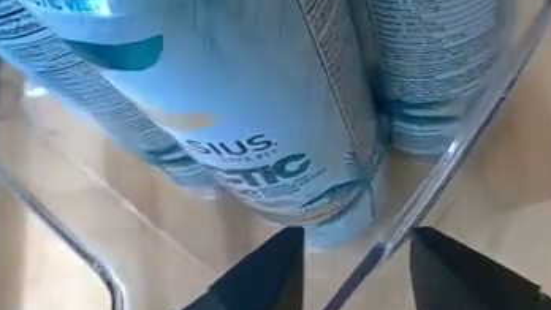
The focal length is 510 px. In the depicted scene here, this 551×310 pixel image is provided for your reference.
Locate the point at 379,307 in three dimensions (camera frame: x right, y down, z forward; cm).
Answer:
(3.8, 5.6, 18.3)

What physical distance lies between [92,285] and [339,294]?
0.341 ft

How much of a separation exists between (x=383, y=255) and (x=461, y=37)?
0.090 metres

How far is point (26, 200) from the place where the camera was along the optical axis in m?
0.243

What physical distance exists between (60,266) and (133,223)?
0.036 meters

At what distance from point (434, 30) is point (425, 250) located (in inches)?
2.29

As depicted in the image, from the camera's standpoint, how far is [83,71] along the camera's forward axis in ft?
0.421

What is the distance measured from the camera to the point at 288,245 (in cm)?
9.3

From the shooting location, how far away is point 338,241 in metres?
0.187

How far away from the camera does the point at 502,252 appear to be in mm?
178

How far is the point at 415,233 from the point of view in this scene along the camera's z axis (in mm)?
102

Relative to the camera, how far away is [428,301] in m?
0.090

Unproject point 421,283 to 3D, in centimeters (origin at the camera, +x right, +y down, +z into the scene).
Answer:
(2.7, 2.4, 9.3)

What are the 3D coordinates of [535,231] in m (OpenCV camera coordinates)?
(0.094, 0.028, 0.177)

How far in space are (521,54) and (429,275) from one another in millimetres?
148

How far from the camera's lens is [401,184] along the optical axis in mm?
196

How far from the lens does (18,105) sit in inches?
10.43

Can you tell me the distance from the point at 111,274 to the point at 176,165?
0.065 m
